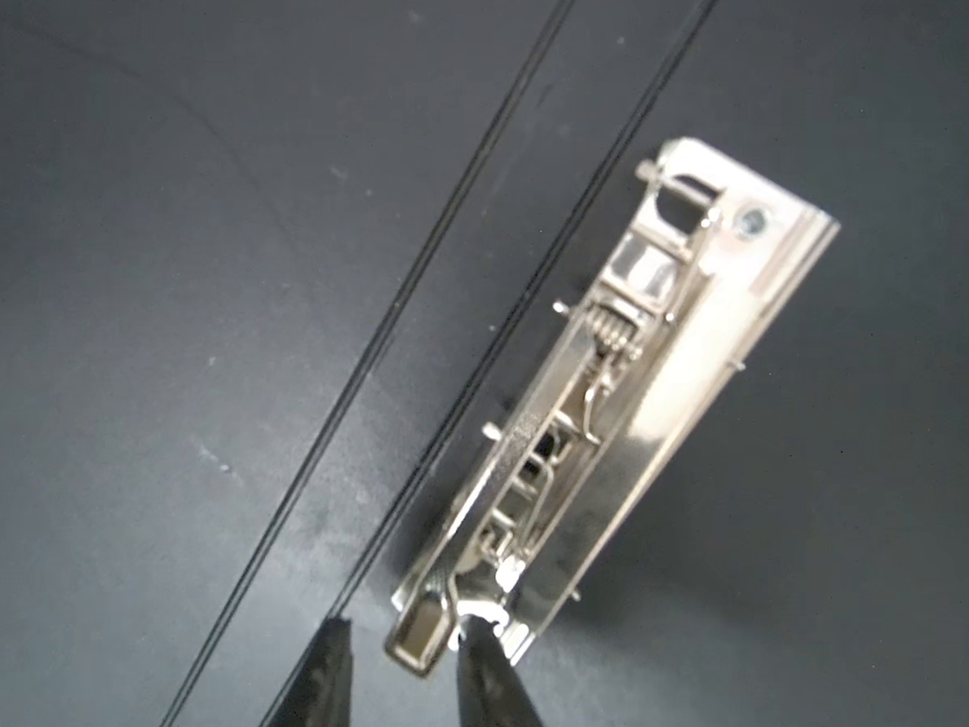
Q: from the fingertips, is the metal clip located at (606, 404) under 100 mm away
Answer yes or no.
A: yes
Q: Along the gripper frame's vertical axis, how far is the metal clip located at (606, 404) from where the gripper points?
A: 34 mm up
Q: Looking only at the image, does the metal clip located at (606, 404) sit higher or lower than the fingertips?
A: higher
